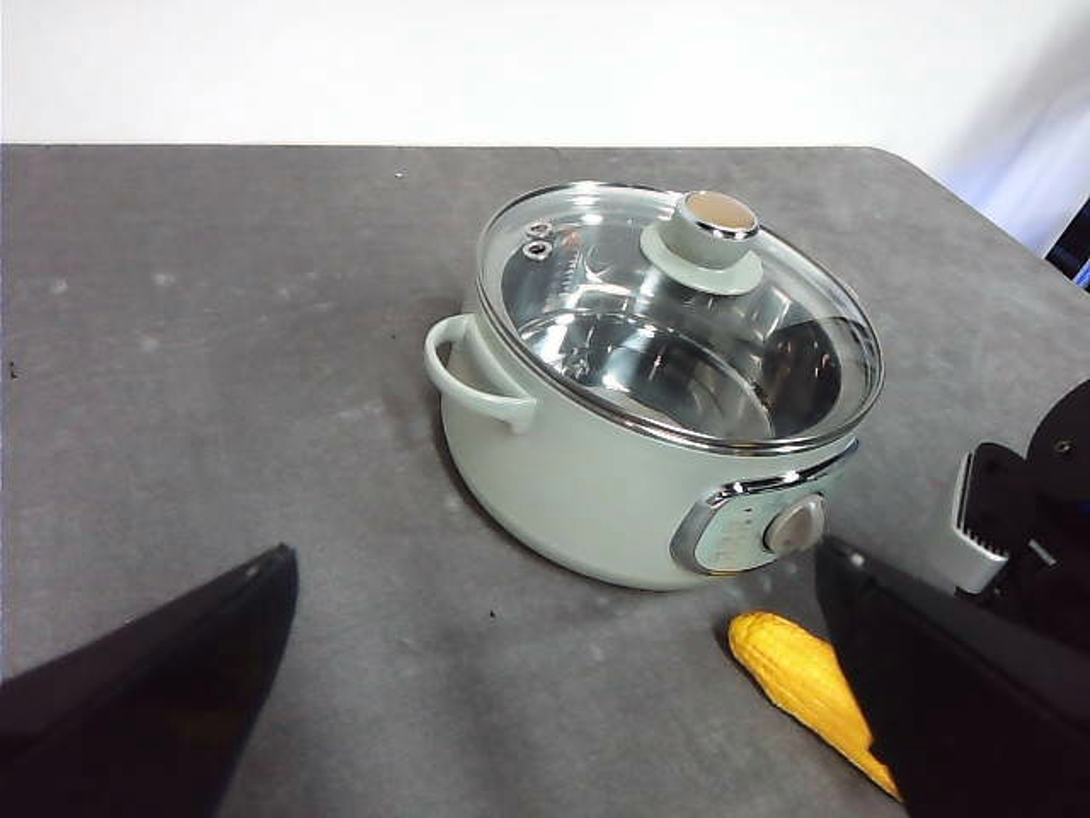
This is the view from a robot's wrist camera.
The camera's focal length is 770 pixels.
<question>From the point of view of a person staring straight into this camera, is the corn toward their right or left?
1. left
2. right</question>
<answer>1</answer>
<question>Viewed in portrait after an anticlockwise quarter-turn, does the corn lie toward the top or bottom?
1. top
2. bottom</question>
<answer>1</answer>
